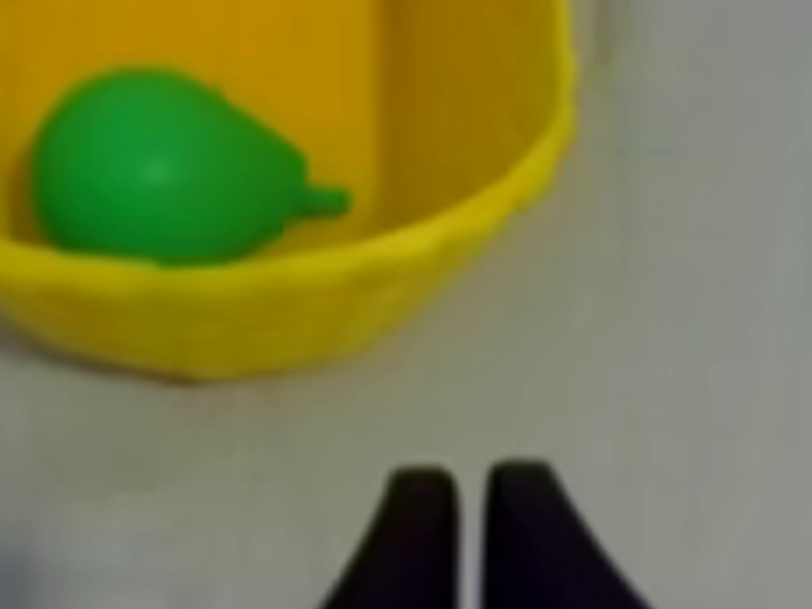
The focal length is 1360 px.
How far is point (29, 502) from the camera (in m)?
0.406
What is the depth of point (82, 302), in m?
0.320
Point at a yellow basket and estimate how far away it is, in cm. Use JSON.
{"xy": [225, 316], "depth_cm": 33.2}
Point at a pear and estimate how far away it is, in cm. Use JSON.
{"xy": [173, 176], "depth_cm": 39.4}
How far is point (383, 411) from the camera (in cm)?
42.7
